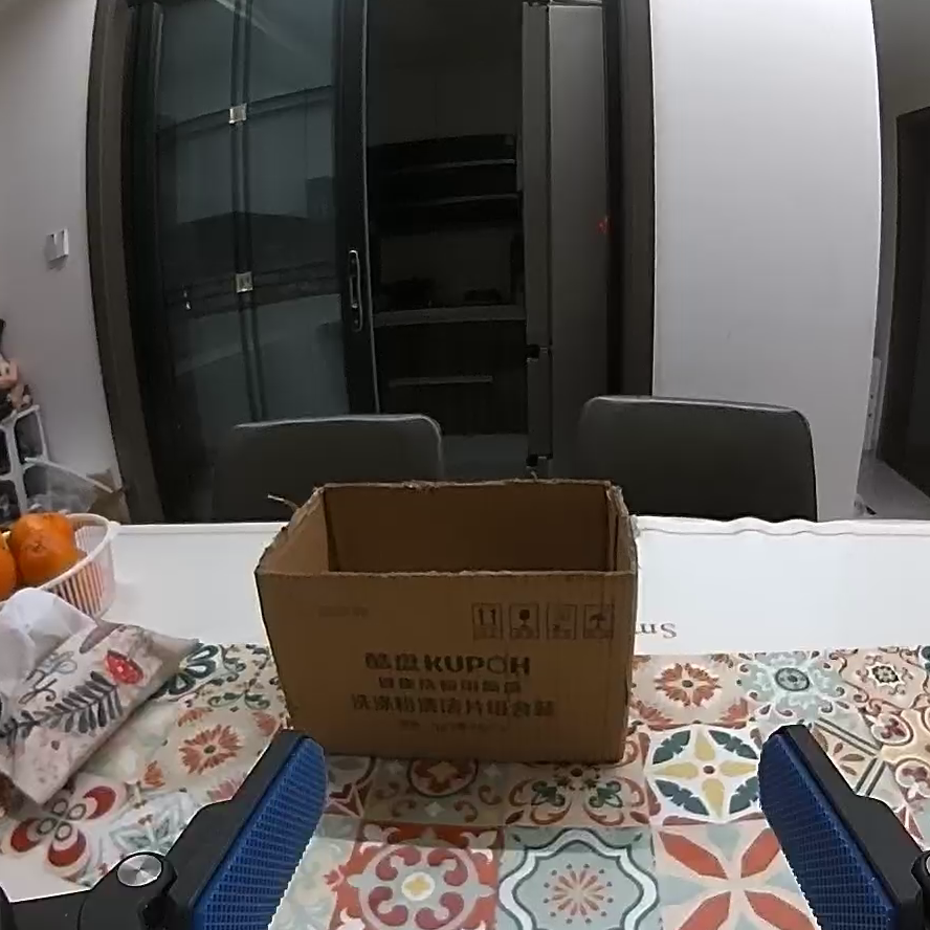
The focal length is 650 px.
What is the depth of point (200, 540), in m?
0.78
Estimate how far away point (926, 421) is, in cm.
295.5
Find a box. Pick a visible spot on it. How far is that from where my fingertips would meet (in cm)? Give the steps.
Where the fingertips would meet: pixel (544, 740), depth ≈ 12.9 cm
Box: pixel (434, 618), depth ≈ 37.1 cm
Forward = object depth − fingertip depth = 37.1 − 12.9 = 24.2 cm
Right of the fingertips ≈ -6.2 cm
Down from the fingertips ≈ -0.4 cm
Total distance = √(forward² + right² + down²) = √(24.2² + (-6.2)² + (-0.4)²) = 25.0 cm
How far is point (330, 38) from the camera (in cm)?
122.7
